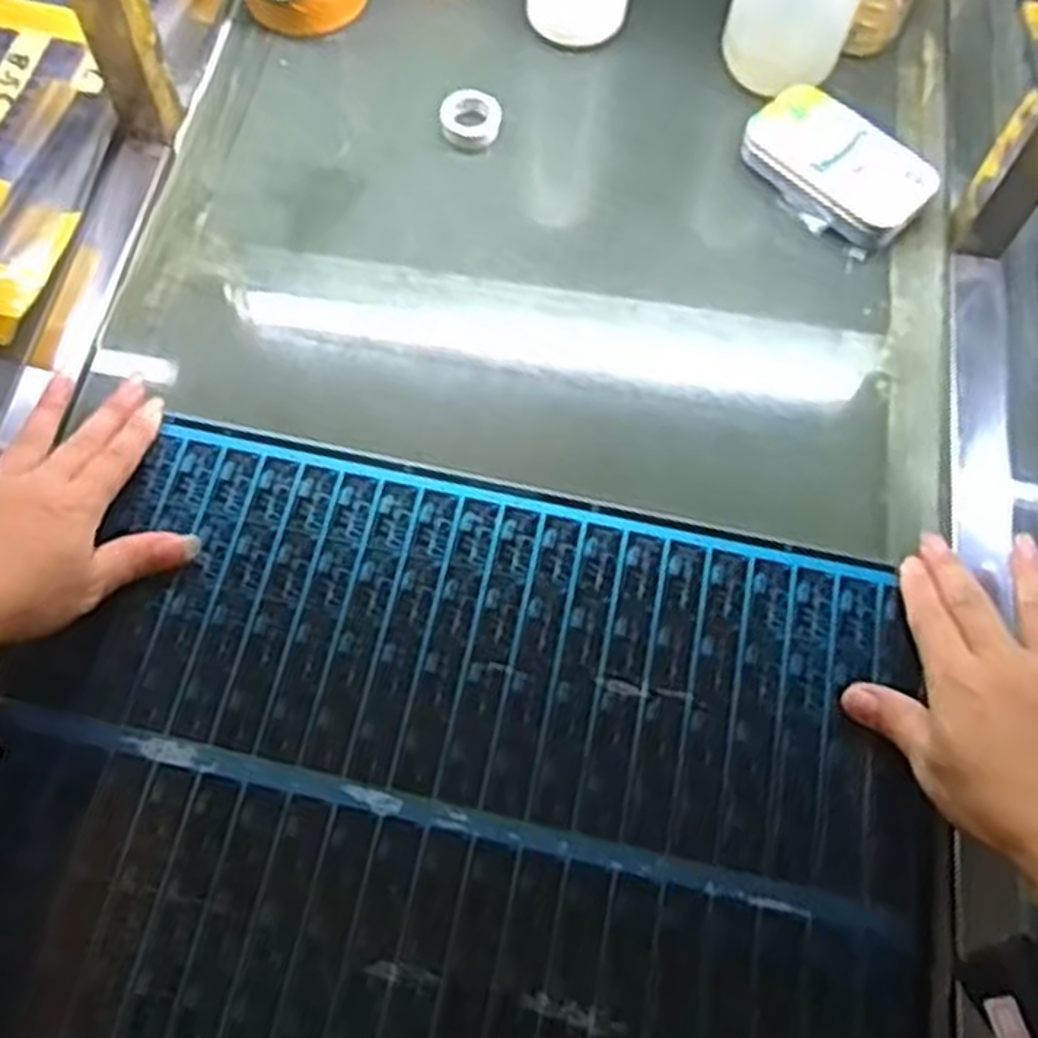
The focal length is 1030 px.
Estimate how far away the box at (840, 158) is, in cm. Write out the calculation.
Opposite edges: (753, 115), (911, 224)
Real span ≈ 11.8 cm
Span in the image = √((911 − 753)² + (224 − 115)²) = 192 px
Depth = focal length × real span / span in the image = 1030 × 11.8 / 192 = 63.3 cm
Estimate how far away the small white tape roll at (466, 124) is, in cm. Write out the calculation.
Opposite edges: (437, 117), (502, 117)
Real span ≈ 4.1 cm
Span in the image = 502 − 437 = 65 px
Depth = focal length × real span / span in the image = 1030 × 4.1 / 65 = 65.0 cm
